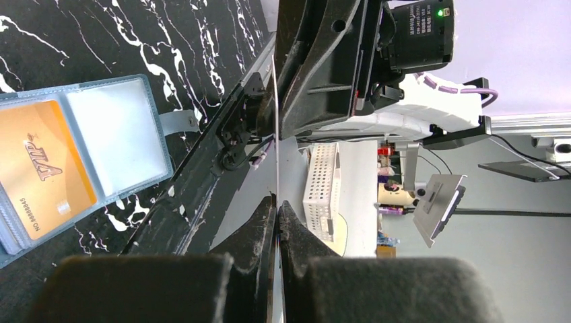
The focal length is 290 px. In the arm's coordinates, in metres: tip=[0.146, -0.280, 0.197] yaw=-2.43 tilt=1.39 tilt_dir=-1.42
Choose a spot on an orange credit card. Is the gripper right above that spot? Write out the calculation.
Orange credit card: pixel (44, 180)
Where the gripper would land: (47, 196)
Error right in the picture ≈ -0.004 m
Error up in the picture ≈ 0.011 m
Picture right, in the arm's axes = (cos(yaw), sin(yaw)) = (cos(-2.43), sin(-2.43)) = (-0.757, -0.653)
Picture up, in the arm's axes = (-sin(yaw), cos(yaw)) = (0.653, -0.757)
Move = error right × picture right + error up × picture up = -0.004 × (-0.757, -0.653) + 0.011 × (0.653, -0.757) = (0.010, -0.006) m
Goal = tip + move = (0.146, -0.280) + (0.010, -0.006) = (0.156, -0.286) m
Distance to move = √(0.010² + (-0.006)²) = 0.012 m
Lined up (within 0.02 m)? 0.012 < 0.02, so yes
